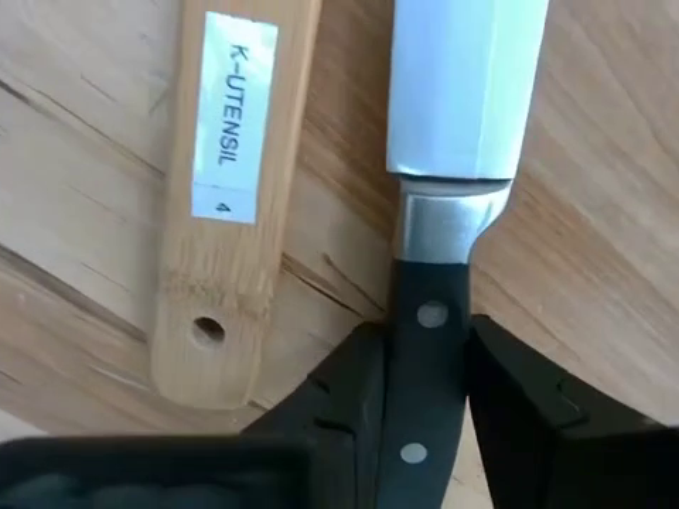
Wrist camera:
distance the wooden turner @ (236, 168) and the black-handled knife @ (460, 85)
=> around 4.2 cm
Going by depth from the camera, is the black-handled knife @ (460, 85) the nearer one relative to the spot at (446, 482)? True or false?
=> true
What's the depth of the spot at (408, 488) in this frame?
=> around 9.9 cm
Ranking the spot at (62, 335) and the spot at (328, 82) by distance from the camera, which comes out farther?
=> the spot at (62, 335)
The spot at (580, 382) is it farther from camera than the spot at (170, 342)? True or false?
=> false
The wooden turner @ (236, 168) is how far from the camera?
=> around 8.6 cm
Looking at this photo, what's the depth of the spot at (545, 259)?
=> around 9.5 cm
